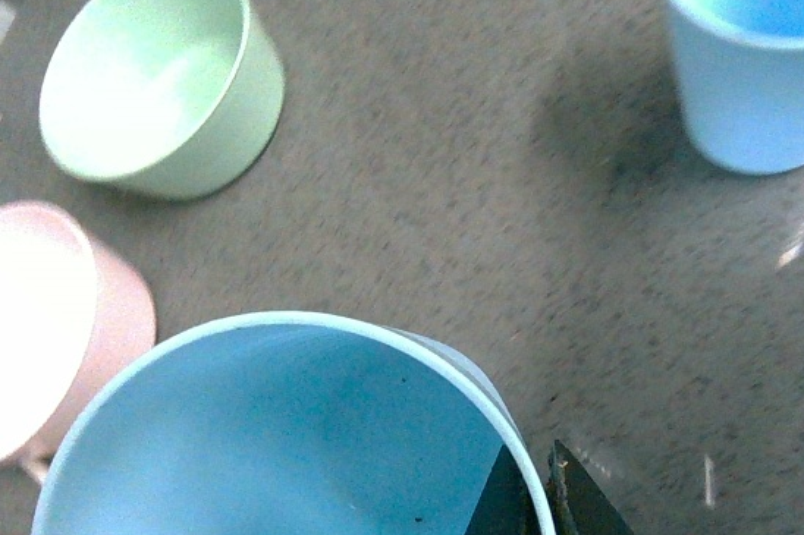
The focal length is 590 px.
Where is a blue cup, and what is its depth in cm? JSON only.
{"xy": [258, 500], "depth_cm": 13.2}
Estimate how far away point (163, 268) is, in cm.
28.9
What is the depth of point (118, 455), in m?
0.09
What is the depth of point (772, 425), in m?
0.19
